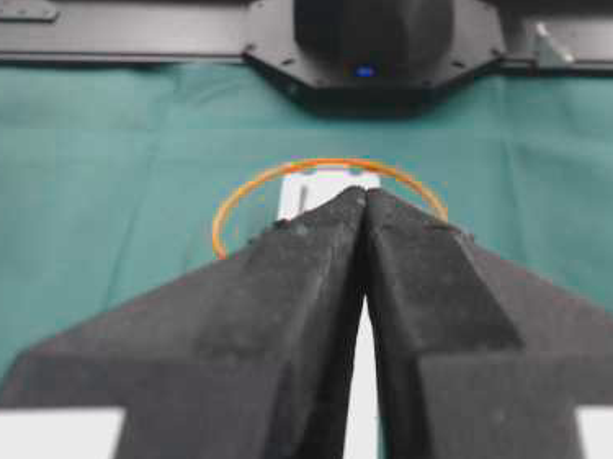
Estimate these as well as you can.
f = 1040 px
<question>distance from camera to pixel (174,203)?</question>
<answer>66.5 cm</answer>
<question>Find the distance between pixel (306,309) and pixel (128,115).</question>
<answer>68.9 cm</answer>
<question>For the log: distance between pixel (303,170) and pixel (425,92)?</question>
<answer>13.9 cm</answer>
